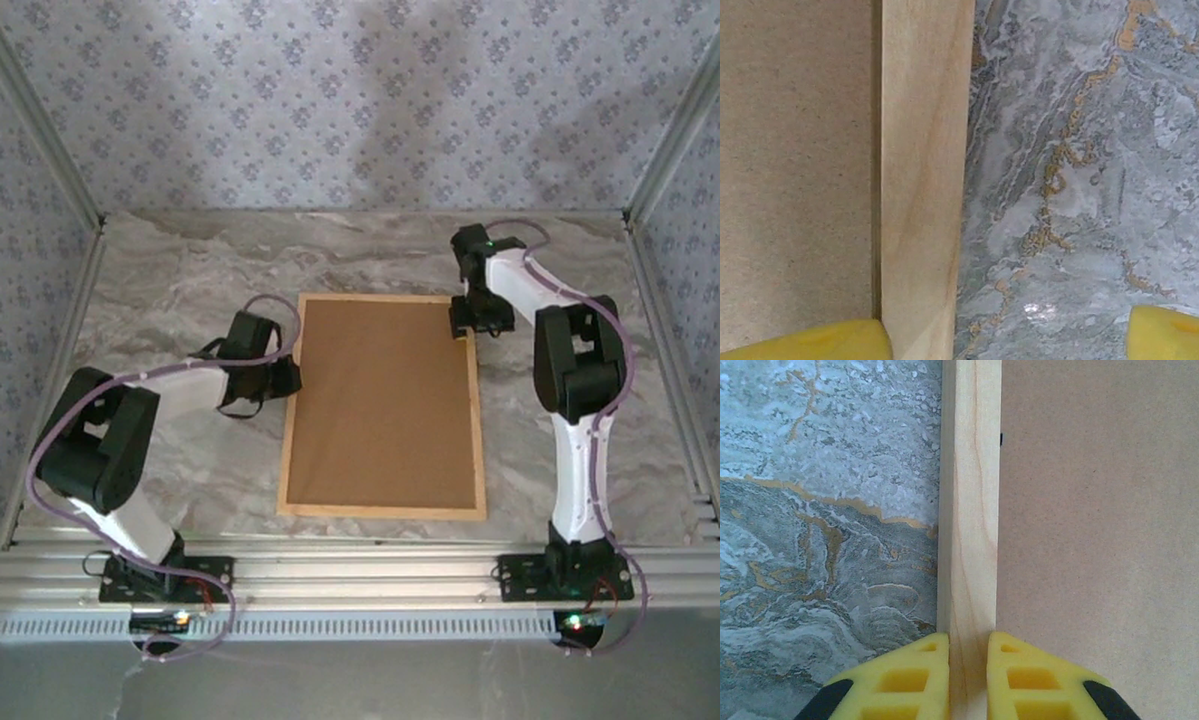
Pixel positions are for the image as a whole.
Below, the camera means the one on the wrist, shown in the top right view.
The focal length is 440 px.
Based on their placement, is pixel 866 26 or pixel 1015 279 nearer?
pixel 866 26

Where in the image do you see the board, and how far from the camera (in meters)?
(749,119), 0.085 meters

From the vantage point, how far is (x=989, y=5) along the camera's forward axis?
8.6cm

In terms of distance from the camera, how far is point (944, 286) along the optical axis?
98 millimetres

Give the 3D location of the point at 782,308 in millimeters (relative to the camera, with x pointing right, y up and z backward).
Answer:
(-38, -28, -99)

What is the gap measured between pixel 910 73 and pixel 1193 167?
0.227 feet

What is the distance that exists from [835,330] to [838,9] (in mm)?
59

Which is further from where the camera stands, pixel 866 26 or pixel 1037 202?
pixel 1037 202

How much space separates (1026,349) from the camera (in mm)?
115

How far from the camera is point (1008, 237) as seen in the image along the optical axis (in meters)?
0.103

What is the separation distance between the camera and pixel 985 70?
0.090 meters

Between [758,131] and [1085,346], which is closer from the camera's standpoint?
[758,131]

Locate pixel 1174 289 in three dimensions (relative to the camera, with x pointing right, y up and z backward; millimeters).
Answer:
(56, -29, -111)

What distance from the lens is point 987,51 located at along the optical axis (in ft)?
0.290

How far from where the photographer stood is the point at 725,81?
8.2cm

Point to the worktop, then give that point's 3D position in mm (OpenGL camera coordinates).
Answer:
[1174, 119], at (49, 14, -95)

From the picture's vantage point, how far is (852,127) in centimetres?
8.7

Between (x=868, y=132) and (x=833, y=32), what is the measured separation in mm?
20
